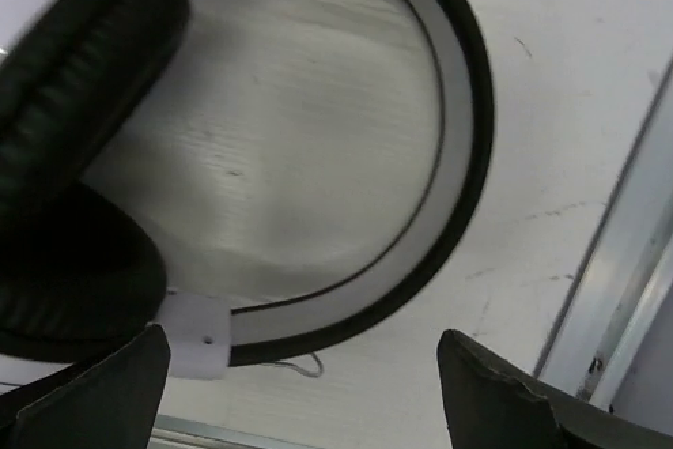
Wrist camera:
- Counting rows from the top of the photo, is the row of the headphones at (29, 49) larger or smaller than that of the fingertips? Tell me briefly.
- The row number is smaller for the headphones at (29, 49).
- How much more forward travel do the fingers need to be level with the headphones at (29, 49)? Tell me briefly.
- The along-axis distance from the fingertips to the headphones at (29, 49) works out to 0.031 m.
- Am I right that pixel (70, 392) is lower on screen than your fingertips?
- Yes.
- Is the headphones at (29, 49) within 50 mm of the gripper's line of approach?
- no
